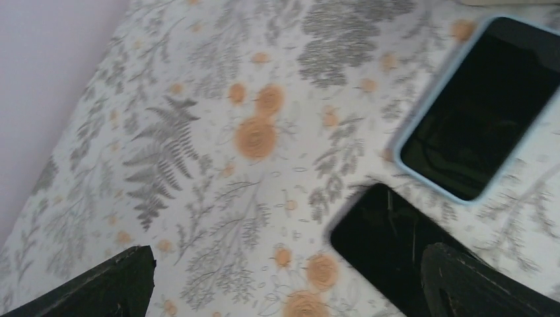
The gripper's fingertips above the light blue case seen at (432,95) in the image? no
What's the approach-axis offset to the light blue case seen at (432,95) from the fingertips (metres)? 0.173
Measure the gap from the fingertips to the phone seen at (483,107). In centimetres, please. 22.0
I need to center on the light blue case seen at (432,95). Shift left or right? right
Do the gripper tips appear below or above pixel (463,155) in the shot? below
